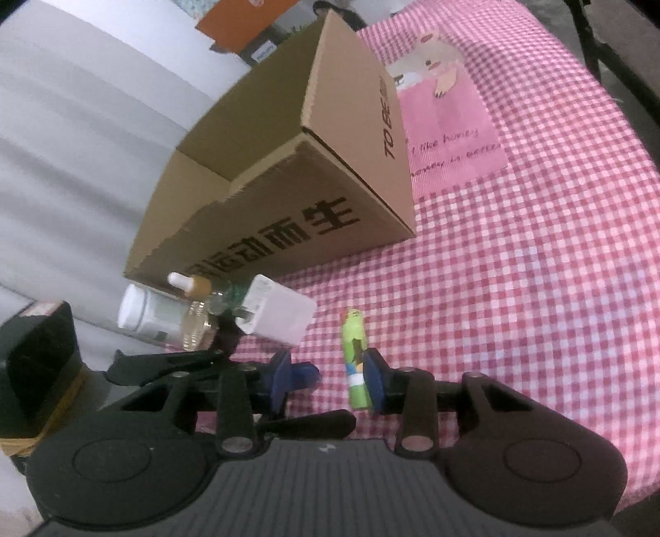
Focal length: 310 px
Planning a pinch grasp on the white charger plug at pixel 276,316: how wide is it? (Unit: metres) 0.056 m
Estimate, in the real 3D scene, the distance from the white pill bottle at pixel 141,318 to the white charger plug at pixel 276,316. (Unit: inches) 6.5 in
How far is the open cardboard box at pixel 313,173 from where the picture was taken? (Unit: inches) 6.4 in
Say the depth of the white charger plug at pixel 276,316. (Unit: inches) 9.1 in
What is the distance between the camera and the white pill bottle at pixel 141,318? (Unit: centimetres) 28.2 cm
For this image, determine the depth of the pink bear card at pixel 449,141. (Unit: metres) 0.214 m
